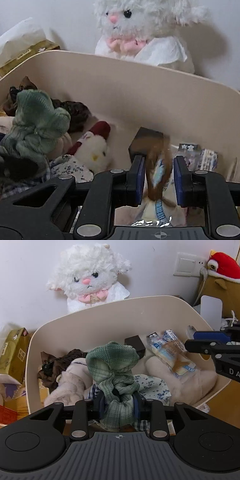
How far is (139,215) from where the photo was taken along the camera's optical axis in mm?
209

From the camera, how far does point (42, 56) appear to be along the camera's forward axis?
0.324 m

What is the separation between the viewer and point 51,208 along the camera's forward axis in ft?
0.234

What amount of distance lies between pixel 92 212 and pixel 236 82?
39.0 centimetres

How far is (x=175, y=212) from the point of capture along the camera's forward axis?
0.195 m

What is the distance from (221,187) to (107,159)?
0.218 meters

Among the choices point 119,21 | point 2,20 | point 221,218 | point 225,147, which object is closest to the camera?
point 221,218

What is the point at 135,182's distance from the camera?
0.323 feet

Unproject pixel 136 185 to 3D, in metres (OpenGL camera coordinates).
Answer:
(0.007, -0.028, -0.098)

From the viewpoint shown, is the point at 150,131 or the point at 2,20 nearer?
the point at 150,131

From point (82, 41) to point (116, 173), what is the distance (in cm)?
44.0

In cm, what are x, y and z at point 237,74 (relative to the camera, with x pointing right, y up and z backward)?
(20.2, 7.9, -37.0)

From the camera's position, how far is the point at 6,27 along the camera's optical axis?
576 mm

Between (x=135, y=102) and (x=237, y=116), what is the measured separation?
0.136 m

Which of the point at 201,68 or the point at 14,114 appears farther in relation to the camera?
the point at 201,68

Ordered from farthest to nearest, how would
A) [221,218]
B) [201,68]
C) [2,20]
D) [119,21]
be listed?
[2,20]
[201,68]
[119,21]
[221,218]

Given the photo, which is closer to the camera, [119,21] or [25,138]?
[25,138]

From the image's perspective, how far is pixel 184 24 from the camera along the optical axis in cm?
27.5

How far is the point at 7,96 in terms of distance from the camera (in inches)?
11.89

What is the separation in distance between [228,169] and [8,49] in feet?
1.394

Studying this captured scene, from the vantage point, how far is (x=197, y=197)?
0.093m

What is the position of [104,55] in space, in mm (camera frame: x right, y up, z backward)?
(-22, 88, -318)

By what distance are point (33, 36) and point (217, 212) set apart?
0.478 m
